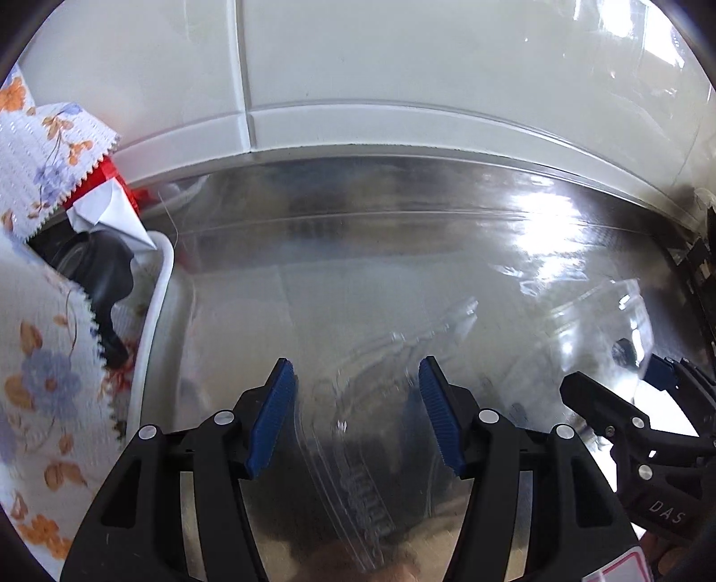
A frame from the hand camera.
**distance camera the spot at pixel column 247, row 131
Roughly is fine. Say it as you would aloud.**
fourteen centimetres

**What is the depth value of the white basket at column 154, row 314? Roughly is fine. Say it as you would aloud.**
twelve centimetres

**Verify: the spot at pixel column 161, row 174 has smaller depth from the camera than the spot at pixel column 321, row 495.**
no

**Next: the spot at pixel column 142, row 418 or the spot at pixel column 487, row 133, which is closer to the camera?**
the spot at pixel column 142, row 418

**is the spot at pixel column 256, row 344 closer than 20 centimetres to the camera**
yes

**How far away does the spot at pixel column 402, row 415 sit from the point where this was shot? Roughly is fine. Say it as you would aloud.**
twelve centimetres

